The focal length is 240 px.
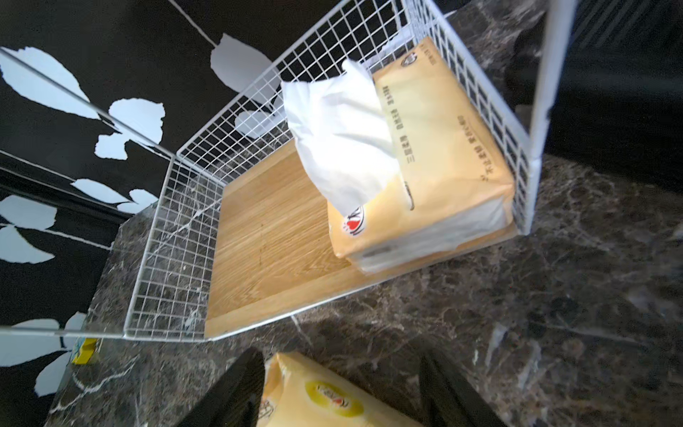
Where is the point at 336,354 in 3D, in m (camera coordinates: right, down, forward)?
(-0.001, 0.096, 0.182)

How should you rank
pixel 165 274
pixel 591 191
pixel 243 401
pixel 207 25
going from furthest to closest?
pixel 165 274 > pixel 207 25 > pixel 591 191 > pixel 243 401

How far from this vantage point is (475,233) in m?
0.13

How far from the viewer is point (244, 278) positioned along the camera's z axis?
0.815 ft

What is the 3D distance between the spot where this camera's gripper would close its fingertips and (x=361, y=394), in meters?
0.07

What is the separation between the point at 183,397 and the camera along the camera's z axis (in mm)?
255

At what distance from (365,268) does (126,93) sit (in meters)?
0.42

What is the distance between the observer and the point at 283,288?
215 mm

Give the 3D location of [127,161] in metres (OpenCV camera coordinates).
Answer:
(-0.403, -0.103, 0.455)

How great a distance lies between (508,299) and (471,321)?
0.079ft

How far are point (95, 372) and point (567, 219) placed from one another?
62.3 centimetres

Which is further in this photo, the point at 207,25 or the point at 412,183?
the point at 207,25

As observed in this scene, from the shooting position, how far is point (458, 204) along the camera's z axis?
0.11 meters

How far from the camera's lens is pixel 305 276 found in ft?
0.68

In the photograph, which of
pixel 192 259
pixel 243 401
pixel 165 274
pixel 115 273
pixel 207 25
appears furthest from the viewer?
pixel 115 273

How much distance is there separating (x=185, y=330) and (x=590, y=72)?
1.314ft

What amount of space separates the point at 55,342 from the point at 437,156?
758mm

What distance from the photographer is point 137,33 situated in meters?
0.28

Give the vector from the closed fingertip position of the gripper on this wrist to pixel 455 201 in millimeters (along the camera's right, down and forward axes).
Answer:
(54, -58, 15)

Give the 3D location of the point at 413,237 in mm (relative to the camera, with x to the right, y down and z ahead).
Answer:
(40, 9, 128)

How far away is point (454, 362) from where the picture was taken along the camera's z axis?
143 mm

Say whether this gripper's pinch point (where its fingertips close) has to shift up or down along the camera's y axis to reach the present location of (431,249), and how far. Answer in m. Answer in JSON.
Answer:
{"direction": "up", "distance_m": 0.033}

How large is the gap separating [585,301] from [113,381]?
535 mm

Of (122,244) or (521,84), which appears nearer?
(521,84)

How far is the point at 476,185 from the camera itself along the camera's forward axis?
107 mm

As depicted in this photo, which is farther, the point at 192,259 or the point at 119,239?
the point at 119,239

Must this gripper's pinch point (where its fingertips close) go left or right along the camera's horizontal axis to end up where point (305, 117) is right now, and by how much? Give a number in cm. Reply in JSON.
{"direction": "left", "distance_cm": 2.5}
